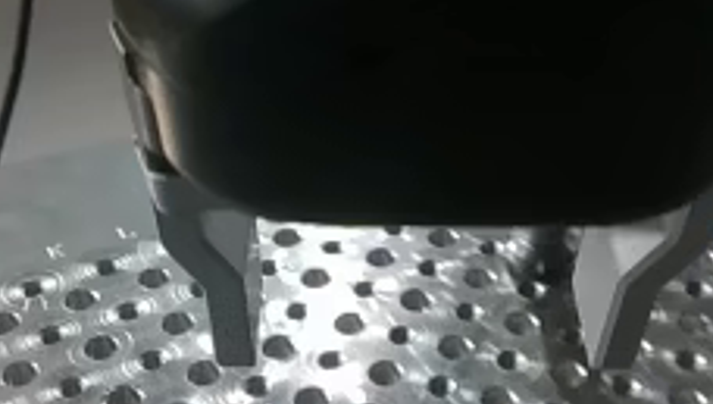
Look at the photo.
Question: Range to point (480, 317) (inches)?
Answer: 9.8

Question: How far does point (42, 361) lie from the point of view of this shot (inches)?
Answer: 9.2

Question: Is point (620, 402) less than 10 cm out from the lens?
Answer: no

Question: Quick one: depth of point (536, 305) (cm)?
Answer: 25.2

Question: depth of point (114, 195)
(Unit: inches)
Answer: 11.4

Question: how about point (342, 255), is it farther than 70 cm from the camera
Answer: no

